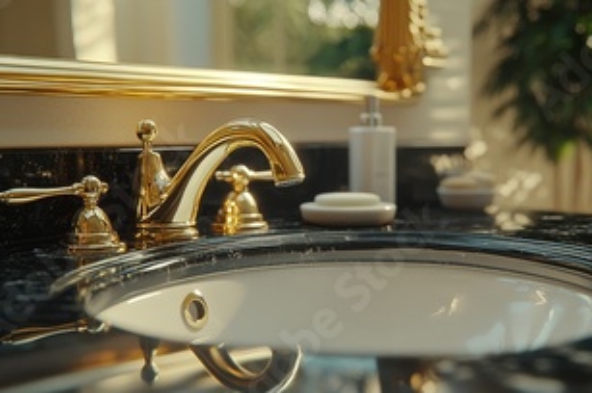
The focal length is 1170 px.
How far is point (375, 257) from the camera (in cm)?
115.7
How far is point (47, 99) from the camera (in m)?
1.112
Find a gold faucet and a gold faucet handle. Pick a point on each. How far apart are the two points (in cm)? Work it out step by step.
Gold faucet: at (195, 174), depth ≈ 111.3 cm
Gold faucet handle: at (85, 220), depth ≈ 104.8 cm
Gap in the image plane ≈ 10.0 cm
Depth gap = 111.3 − 104.8 = 6.5 cm
Straight-line distance = √(gap in the image plane² + depth gap²) = √(10.0² + 6.5²) = 11.9 cm
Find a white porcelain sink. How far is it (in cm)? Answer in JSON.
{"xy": [359, 297], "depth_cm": 112.5}
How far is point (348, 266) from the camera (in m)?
1.150
